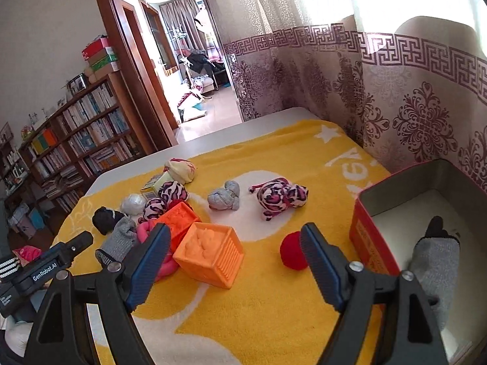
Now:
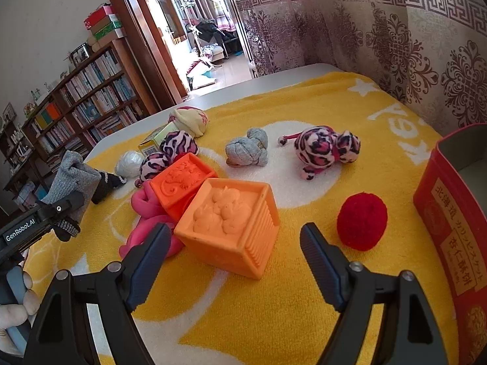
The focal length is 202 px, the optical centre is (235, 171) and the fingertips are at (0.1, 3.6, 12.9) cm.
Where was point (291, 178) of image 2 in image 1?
[254, 219]
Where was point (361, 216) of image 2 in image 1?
[293, 248]
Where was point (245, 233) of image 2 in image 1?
[215, 257]
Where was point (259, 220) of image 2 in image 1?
[225, 249]
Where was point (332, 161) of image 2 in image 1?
[285, 206]
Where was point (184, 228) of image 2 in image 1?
[179, 254]
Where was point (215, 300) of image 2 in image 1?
[200, 302]
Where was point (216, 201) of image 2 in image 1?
[199, 237]
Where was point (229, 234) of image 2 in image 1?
[207, 258]
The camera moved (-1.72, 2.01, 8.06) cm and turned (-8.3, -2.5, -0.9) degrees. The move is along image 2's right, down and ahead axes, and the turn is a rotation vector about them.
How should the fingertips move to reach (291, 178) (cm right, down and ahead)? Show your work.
In image 1: (254, 219)
Lens distortion: small
Corrected for the turn = (254, 219) rotated by (8.3, 2.5, 0.9) degrees = (262, 189)
Shift in x = 262 - 291 = -29 px
Pixels from centre = 262 - 235 = 27 px
Depth = (focal length * move right - pixels from centre * move ahead) / shift = (202 * (-1.72) - 27 * 8.06) / (-29) = (-347.44 - 217.62) / (-29) = -565.06 / (-29) = 19.5 cm
Right of the camera ~ 5.6 cm
Down from the camera ~ 0.7 cm
From the fingertips = (right, down, depth) - fingertips = (5.6, 0.7, 19.5) - (0.1, 3.6, 12.9) = (5.5, -2.9, 6.6) cm
Between the fingers? no
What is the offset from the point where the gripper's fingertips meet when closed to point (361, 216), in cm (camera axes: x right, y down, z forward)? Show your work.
In image 1: (293, 248)
Lens distortion: too large to triangulate
Depth ~ 10.9 cm
Right of the camera ~ 8.1 cm
Down from the camera ~ 2.9 cm
From the fingertips = (right, down, depth) - fingertips = (8.1, 2.9, 10.9) - (0.1, 3.6, 12.9) = (8.0, -0.7, -2.0) cm
Between the fingers? no
